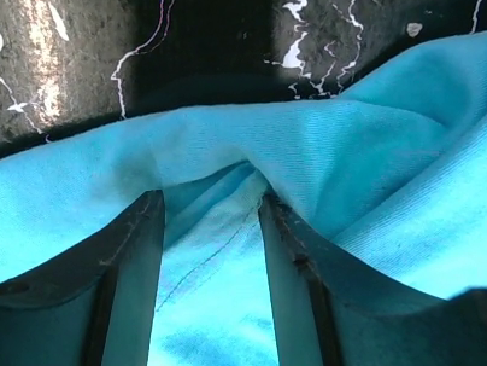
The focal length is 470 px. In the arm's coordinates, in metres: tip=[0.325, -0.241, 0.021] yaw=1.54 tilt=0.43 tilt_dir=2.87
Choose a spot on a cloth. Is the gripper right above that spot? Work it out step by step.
Cloth: at (451, 170)
Where the gripper would land: (212, 206)
Gap right in the image: about 0.064 m
Gap up in the image: about 0.021 m
Image right, in the arm's axes = (cos(yaw), sin(yaw)) = (cos(1.54), sin(1.54)) = (0.031, 1.000)
Image up, in the arm's axes = (-sin(yaw), cos(yaw)) = (-1.000, 0.031)
Move = gap right * image right + gap up * image up = 0.064 * (0.031, 1.000) + 0.021 * (-1.000, 0.031) = (-0.019, 0.065) m
Goal = tip + move = (0.325, -0.241) + (-0.019, 0.065) = (0.306, -0.176) m
Length of the move = sqrt((-0.019)^2 + 0.065^2) = 0.068 m
Lined up (within 0.02 m)? 0.068 >= 0.02, so no
